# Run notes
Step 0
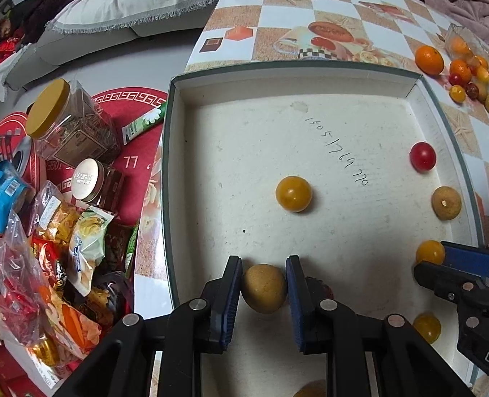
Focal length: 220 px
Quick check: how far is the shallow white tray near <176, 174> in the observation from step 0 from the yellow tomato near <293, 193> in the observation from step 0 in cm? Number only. 7.2
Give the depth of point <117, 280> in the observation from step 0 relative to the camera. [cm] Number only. 24.4
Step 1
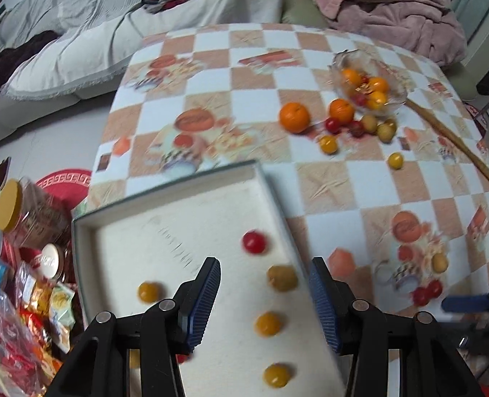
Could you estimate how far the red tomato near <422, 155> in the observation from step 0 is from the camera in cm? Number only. 12.3
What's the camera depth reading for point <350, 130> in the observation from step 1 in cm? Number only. 26.3
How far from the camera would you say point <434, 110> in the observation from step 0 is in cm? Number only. 12.4
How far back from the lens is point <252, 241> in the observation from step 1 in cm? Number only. 19.5
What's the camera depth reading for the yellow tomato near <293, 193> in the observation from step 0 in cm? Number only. 12.0
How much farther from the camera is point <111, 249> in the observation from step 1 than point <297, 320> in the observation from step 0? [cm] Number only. 13.7
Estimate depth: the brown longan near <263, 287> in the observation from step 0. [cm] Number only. 10.1
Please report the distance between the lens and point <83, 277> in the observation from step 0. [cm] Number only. 23.9
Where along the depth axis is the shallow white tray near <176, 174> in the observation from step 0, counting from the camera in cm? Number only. 13.5
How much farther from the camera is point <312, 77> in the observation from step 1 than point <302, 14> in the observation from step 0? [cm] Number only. 11.3
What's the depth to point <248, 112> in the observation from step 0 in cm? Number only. 15.9
